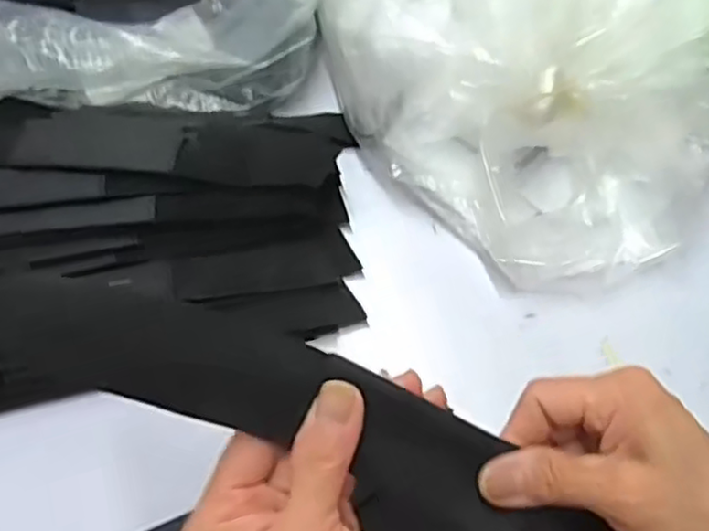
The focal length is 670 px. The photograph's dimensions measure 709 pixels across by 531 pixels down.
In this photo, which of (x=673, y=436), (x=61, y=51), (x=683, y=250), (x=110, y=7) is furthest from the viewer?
(x=110, y=7)

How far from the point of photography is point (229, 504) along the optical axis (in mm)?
264

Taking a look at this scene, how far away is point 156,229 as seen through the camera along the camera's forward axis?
0.48 meters

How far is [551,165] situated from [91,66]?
1.123 feet

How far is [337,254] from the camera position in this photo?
1.594 feet

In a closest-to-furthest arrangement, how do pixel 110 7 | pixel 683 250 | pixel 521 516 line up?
pixel 521 516 < pixel 683 250 < pixel 110 7

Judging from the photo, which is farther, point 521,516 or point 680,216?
point 680,216

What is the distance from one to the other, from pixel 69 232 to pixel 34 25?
0.16 metres

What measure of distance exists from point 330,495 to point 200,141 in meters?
0.31

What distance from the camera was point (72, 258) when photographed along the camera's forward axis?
0.47 meters

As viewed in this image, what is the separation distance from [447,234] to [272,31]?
207 millimetres

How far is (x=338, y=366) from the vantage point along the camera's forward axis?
269 mm

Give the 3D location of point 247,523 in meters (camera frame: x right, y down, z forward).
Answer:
(-0.035, 0.090, 0.260)

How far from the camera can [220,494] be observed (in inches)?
10.46

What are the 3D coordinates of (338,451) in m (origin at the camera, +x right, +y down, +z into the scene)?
(-0.004, 0.068, 0.264)

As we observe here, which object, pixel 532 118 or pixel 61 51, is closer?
pixel 532 118

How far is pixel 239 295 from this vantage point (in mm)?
481

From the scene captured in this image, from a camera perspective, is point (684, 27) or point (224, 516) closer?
point (224, 516)

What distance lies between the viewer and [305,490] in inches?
10.10

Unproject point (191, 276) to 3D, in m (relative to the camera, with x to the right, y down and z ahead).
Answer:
(-0.104, 0.005, 0.478)

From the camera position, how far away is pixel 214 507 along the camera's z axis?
0.26 m

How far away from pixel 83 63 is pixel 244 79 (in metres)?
0.11

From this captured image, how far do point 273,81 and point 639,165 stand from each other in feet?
0.96
